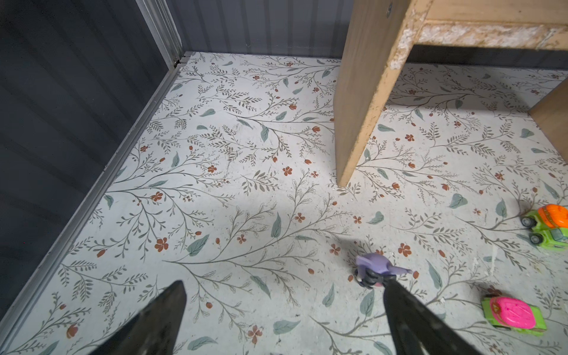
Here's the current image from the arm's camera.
<question>Report the horizontal and vertical correction that brings the gripper in line with the pink-and-green car at (x=509, y=313).</question>
<answer>right by 23.5 cm; down by 12.2 cm</answer>
<question>Which direction, left or right, aligns the end effector with the figurine at (x=373, y=264)?</question>
<answer>right</answer>
<question>Along the approach direction, how far is the pink-and-green car at (x=509, y=313) past the fingertips?</question>
<answer>6.0 cm</answer>
<question>From the tips of the fingers, how far forward along the approach axis is the figurine at (x=373, y=264)?</question>
<answer>8.8 cm</answer>
